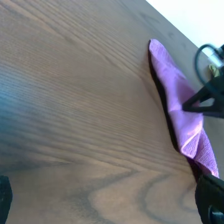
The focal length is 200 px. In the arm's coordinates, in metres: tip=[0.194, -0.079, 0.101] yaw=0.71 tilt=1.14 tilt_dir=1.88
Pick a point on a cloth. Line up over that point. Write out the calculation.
Cloth: at (182, 115)
Going straight down, the gripper lands at: (11, 204)
Gap right in the picture ≈ 0.271 m
Gap up in the picture ≈ 0.173 m
Picture right, in the arm's axes = (cos(yaw), sin(yaw)) = (cos(0.71), sin(0.71)) = (0.758, 0.652)
Picture up, in the arm's axes = (-sin(yaw), cos(yaw)) = (-0.652, 0.758)
Move = gap right * picture right + gap up * picture up = 0.271 * (0.758, 0.652) + 0.173 * (-0.652, 0.758) = (0.093, 0.308) m
Target = tip + move = (0.194, -0.079) + (0.093, 0.308) = (0.287, 0.229) m
Length of the move = sqrt(0.093^2 + 0.308^2) = 0.322 m
Lined up to begin with (within 0.02 m)? 0.322 >= 0.02, so no
